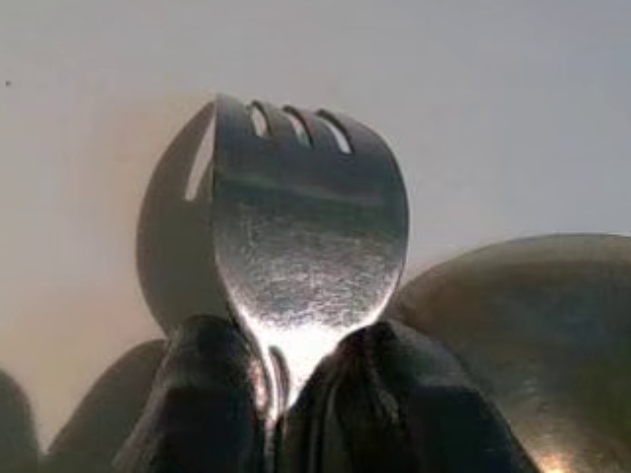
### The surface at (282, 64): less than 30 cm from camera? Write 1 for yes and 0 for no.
1

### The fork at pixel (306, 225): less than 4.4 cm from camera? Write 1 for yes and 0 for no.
0

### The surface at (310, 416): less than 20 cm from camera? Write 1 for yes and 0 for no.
1

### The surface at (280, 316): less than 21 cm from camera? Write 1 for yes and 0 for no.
1

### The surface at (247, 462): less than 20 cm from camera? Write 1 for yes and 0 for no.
1

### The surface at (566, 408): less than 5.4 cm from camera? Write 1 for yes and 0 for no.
0

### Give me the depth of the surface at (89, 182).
Its depth is about 12.6 cm.

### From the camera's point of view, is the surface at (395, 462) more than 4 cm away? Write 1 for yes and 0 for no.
1

